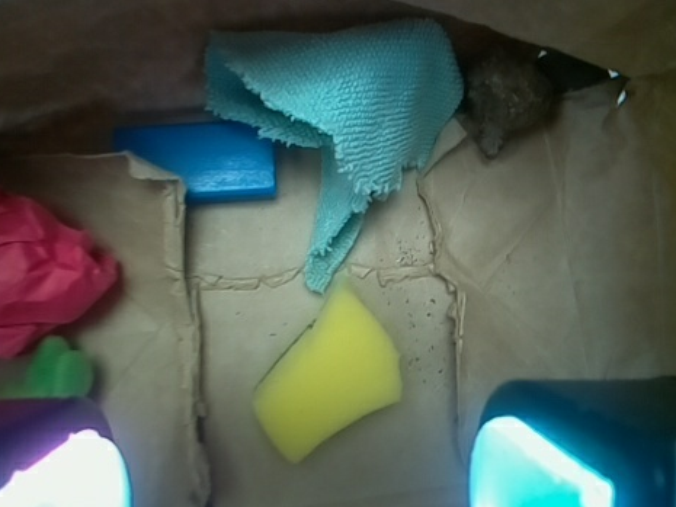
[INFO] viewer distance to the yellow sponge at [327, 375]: 163 mm
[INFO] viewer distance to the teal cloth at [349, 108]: 147 mm
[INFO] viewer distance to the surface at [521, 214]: 202 mm
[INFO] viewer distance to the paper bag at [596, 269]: 196 mm
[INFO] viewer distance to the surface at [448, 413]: 192 mm
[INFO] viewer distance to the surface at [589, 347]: 198 mm
